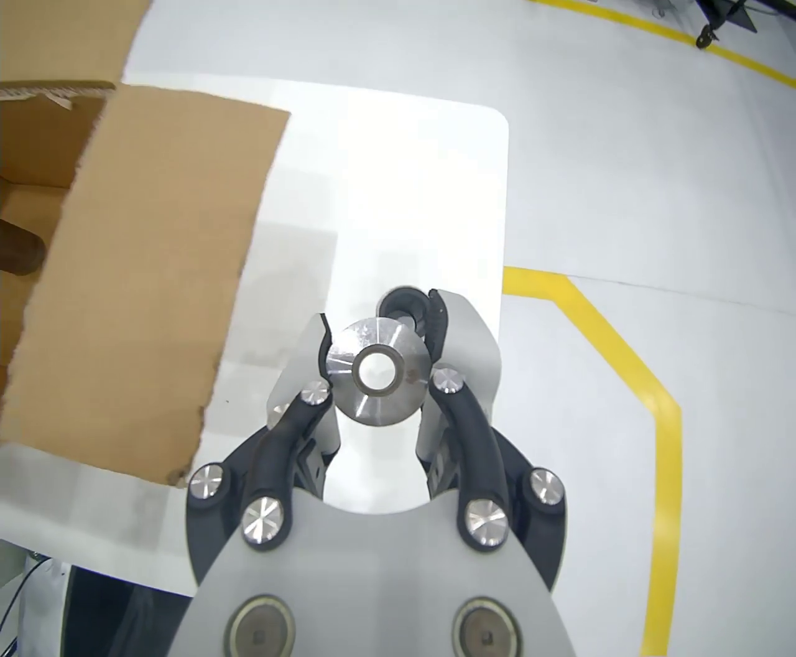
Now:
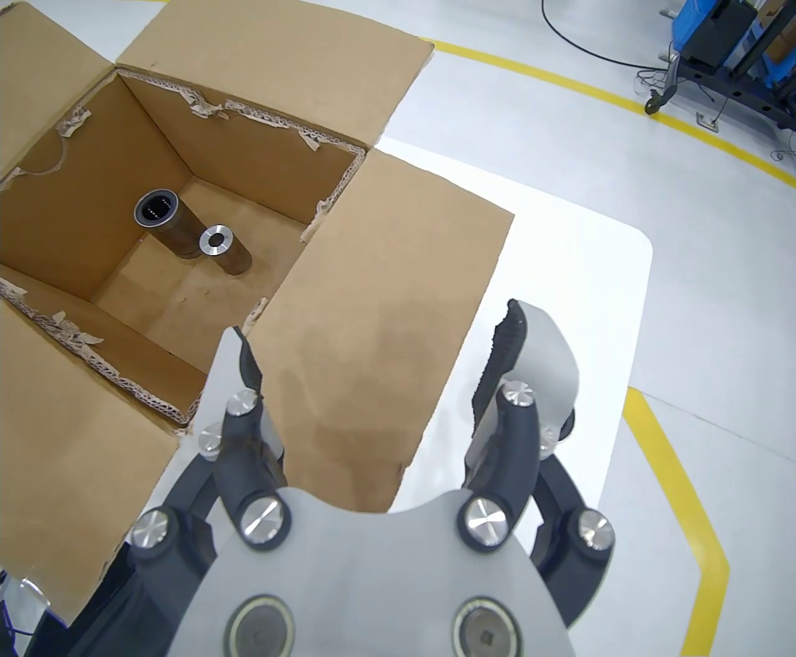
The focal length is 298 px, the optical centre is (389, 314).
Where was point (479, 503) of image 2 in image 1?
on the gripper
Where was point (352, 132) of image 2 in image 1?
[95, 75]
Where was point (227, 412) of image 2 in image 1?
moved
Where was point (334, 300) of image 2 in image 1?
[101, 259]
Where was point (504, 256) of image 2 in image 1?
[358, 171]
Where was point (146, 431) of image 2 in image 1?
out of view
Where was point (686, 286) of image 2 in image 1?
[589, 164]
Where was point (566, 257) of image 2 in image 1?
[422, 154]
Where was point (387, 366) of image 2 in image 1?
[169, 310]
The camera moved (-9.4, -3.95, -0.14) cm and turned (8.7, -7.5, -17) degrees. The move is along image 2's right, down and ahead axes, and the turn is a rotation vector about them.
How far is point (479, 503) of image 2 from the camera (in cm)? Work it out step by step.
In image 1: it moves with the camera, so can't triangulate
Depth by eye ≈ 5.8 cm
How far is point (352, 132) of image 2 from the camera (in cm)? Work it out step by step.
In image 1: (95, 75)
Lens distortion: too large to triangulate
Depth by eye ≈ 22.8 cm
